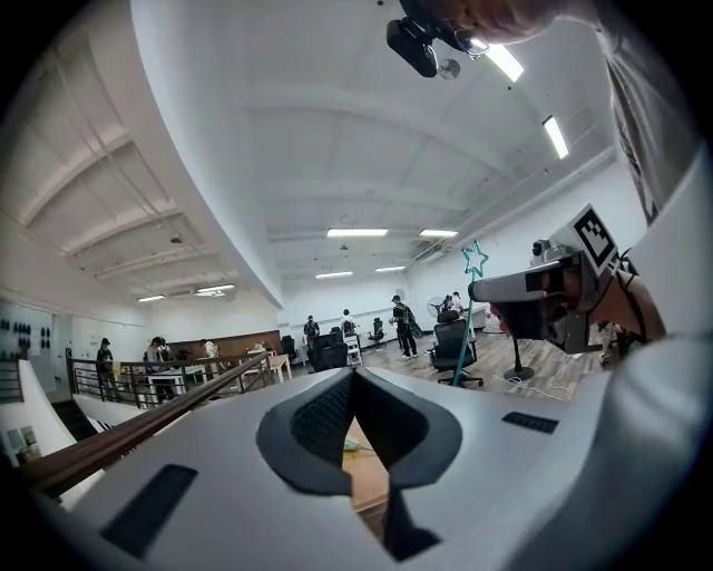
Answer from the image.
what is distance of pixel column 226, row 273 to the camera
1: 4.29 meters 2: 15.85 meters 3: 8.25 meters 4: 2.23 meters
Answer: 1: 4.29 meters
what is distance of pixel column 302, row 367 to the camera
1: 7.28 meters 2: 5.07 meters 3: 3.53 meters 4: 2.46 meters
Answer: 2: 5.07 meters
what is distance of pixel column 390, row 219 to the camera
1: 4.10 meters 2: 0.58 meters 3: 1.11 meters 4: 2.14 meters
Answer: 1: 4.10 meters
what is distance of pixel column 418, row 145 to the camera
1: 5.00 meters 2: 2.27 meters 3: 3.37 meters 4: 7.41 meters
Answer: 2: 2.27 meters
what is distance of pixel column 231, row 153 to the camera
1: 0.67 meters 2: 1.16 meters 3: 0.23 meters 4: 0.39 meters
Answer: 2: 1.16 meters
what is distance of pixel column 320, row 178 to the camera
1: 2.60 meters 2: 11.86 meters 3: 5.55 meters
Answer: 1: 2.60 meters
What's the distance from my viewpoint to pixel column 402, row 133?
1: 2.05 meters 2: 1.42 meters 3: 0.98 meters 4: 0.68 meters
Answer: 1: 2.05 meters
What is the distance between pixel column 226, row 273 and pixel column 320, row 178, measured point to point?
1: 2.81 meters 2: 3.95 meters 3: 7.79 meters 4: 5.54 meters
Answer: 2: 3.95 meters
